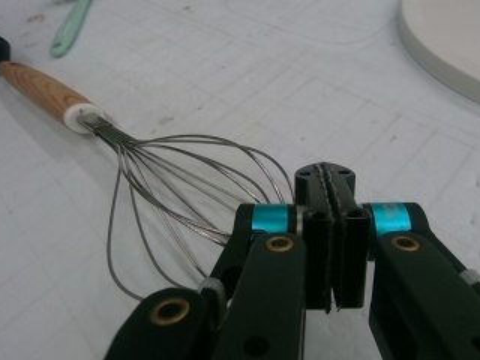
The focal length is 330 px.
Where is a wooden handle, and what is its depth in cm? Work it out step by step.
Position in the image: (36, 86)
Edges: (33, 101), (49, 77)
Size in pixels = √((49 - 33)² + (101 - 77)²) = 29 px
True size ≈ 1.9 cm
Depth = focal length · true size / size in pixels = 330 · 1.9 / 29 = 21.6 cm
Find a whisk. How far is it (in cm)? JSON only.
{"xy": [165, 182], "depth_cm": 16.1}
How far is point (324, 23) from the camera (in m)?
0.23
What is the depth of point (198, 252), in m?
0.14
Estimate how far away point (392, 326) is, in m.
0.07
